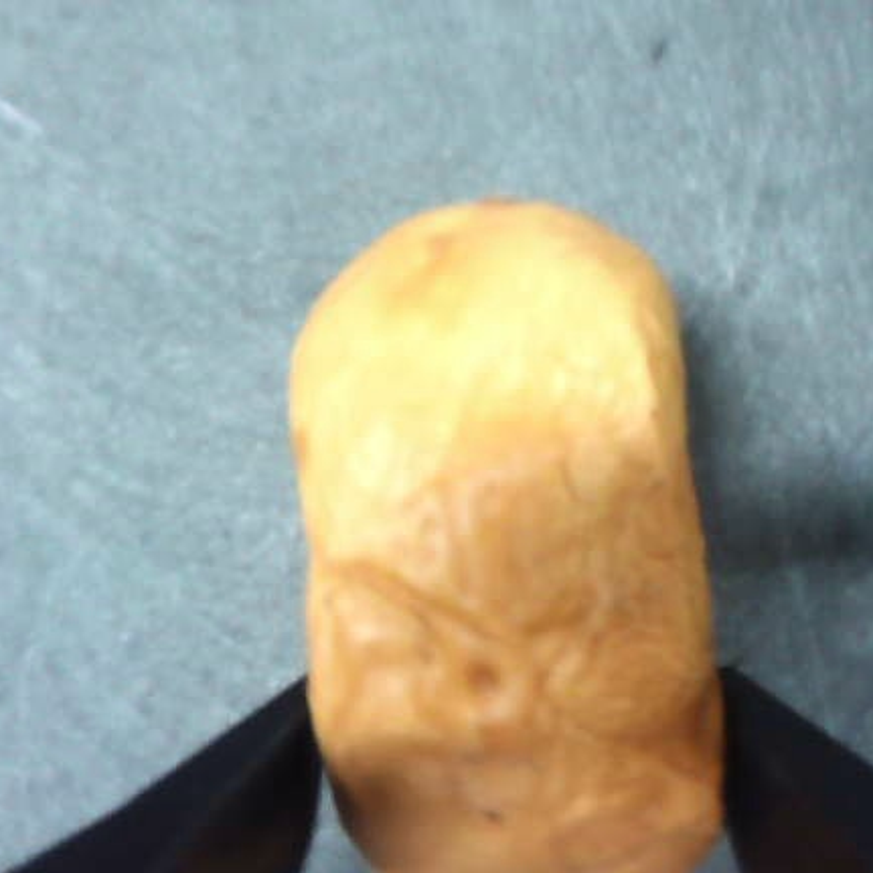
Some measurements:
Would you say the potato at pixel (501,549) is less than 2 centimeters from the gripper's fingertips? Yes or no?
No.
